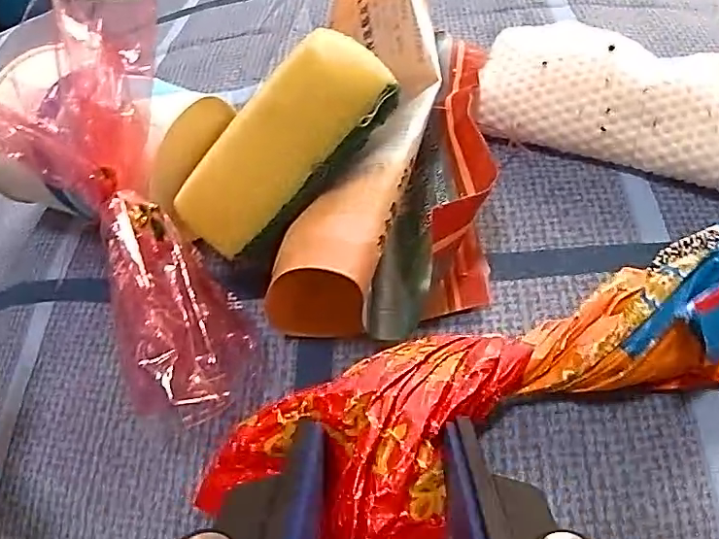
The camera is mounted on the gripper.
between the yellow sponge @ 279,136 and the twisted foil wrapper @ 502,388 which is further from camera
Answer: the yellow sponge
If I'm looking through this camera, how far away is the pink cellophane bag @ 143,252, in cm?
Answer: about 15 centimeters
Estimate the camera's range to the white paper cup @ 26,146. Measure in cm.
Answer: about 15 centimeters
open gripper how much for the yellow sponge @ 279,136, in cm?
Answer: about 3 centimeters
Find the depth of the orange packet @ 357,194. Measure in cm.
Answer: about 15 centimeters
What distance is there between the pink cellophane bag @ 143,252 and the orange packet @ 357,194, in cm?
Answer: about 6 centimeters
